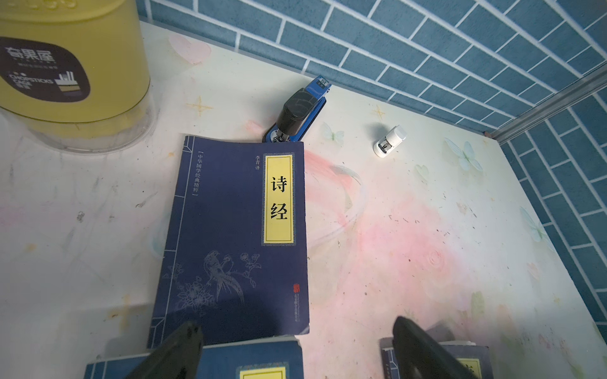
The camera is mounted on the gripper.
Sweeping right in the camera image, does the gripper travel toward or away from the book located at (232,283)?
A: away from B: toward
A: away from

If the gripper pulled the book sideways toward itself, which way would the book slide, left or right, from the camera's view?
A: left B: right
B: right

